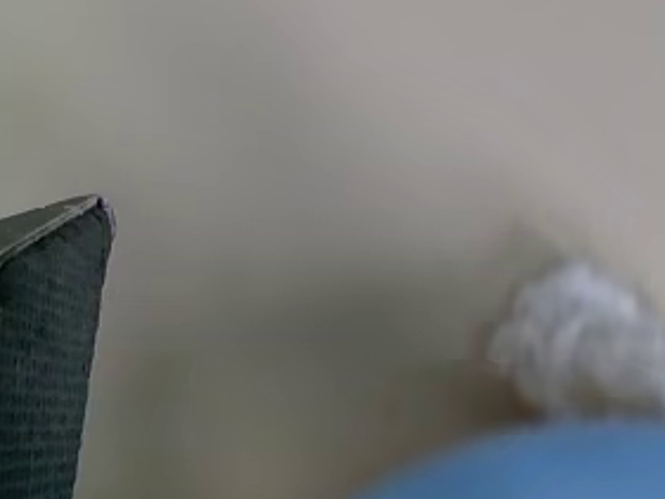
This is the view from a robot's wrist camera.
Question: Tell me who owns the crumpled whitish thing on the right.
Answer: Can't tell from the photo.

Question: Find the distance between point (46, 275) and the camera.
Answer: 0.084 meters

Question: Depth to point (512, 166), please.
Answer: 0.215 meters

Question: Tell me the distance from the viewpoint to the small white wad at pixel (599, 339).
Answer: 0.198 meters

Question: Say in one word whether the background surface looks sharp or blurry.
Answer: Blurry

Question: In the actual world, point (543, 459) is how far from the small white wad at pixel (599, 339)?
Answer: 0.052 meters

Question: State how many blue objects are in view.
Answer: There is one blue object in view.

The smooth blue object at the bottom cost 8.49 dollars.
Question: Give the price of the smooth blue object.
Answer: 8.49 dollars

